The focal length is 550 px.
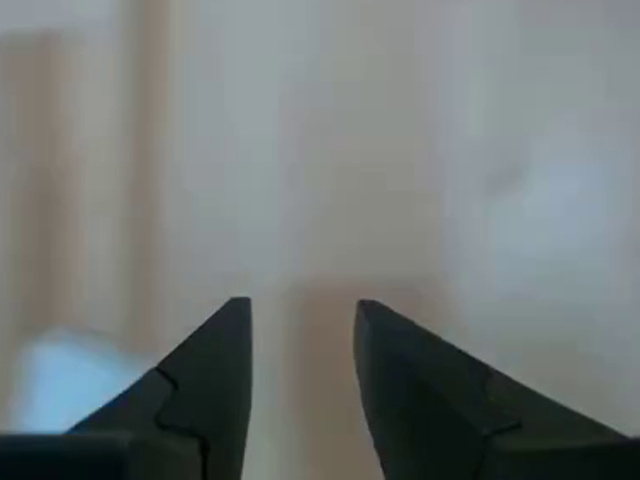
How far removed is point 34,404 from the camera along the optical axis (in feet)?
0.474

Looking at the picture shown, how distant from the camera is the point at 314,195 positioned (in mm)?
146

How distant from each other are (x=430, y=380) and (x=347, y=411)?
0.071 m

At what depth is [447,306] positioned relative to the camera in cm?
14.1

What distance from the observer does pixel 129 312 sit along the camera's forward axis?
0.145 m

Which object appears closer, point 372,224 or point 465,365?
point 465,365

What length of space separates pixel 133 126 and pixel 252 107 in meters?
0.034

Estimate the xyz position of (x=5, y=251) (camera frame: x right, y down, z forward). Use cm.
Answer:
(-9.1, 0.4, 14.9)

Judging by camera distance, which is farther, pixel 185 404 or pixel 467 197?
pixel 467 197

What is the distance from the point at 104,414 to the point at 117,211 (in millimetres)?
97

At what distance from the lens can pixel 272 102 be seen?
148 mm

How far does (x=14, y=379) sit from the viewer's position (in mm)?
145

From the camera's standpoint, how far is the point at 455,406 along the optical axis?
0.068 metres

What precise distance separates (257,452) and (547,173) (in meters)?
0.101

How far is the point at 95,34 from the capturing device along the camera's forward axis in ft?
0.503

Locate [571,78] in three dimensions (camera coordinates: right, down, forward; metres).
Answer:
(0.062, -0.040, 0.144)

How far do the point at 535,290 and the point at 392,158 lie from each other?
1.86 inches

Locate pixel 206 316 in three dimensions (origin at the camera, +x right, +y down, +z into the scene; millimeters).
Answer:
(-30, 20, 144)

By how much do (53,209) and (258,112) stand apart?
0.213 ft

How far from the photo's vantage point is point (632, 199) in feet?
0.463

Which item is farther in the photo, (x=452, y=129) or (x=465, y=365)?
(x=452, y=129)
